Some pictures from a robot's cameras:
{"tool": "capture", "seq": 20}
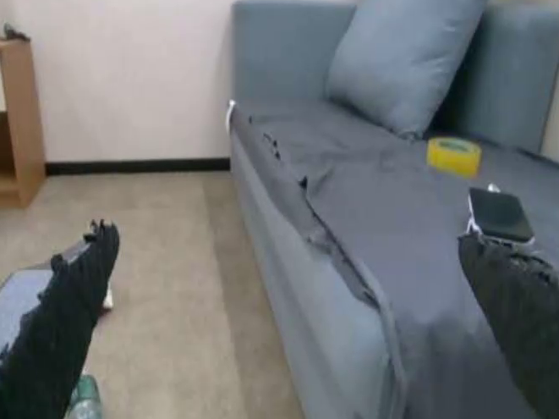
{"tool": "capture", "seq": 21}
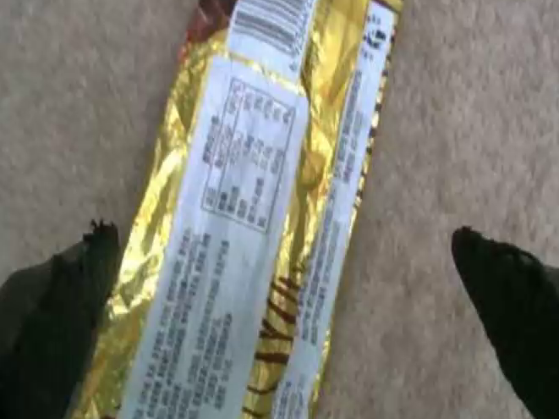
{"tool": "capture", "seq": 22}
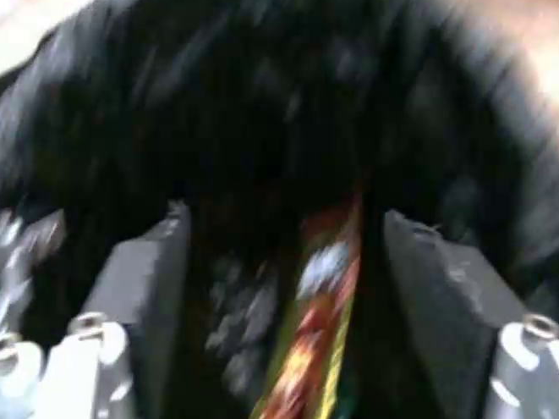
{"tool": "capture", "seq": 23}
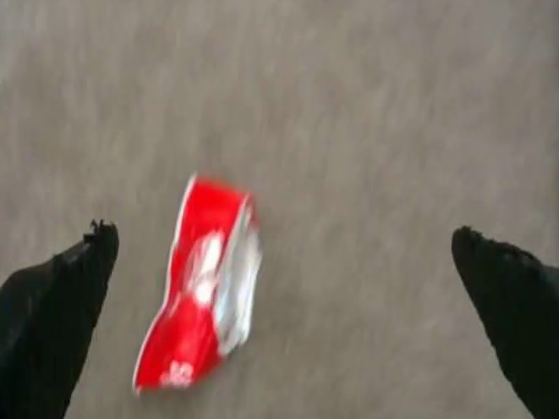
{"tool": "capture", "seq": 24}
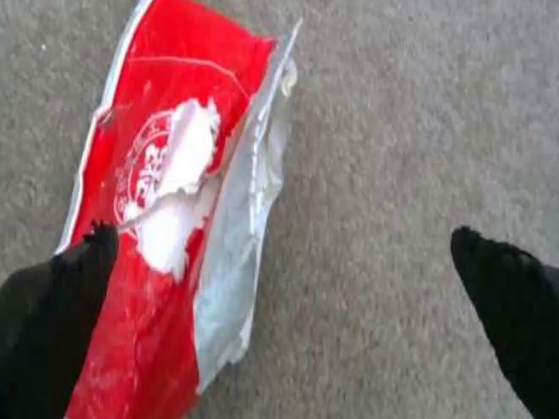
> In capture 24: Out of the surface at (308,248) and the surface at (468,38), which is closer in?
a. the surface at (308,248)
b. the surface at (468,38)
a.
